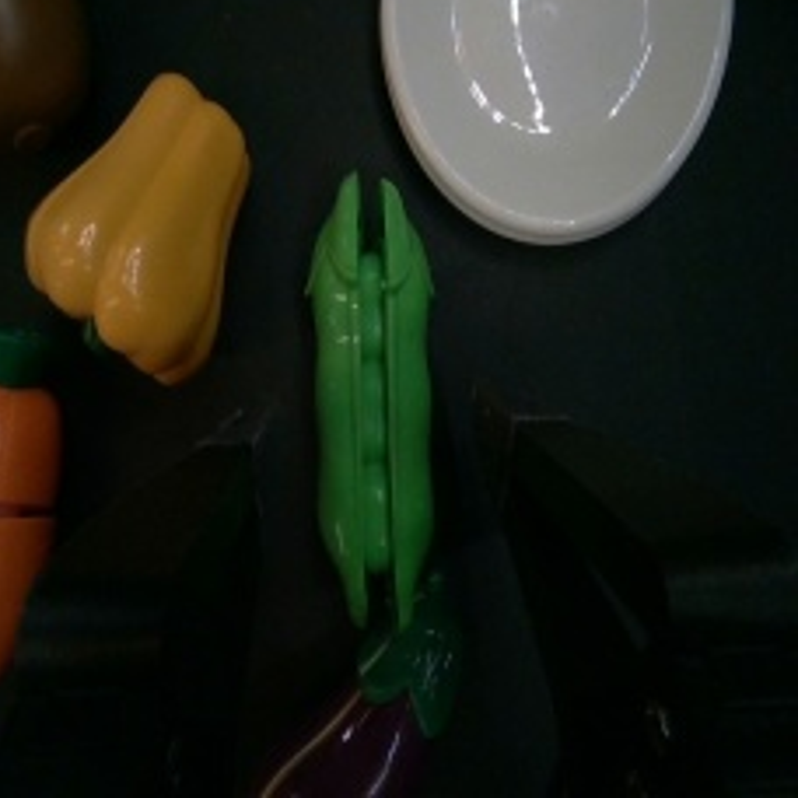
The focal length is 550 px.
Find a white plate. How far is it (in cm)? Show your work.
Location: (568, 61)
Opposite edges: (386, 73), (722, 73)
Size in pixels = 722 - 386 = 336 px
True size ~ 10.6 cm
Distance = focal length * true size / size in pixels = 550 * 10.6 / 336 = 17.4 cm
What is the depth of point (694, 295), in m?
0.179
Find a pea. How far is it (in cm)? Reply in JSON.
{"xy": [369, 411], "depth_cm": 15.6}
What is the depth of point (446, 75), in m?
0.177
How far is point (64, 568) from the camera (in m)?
0.075
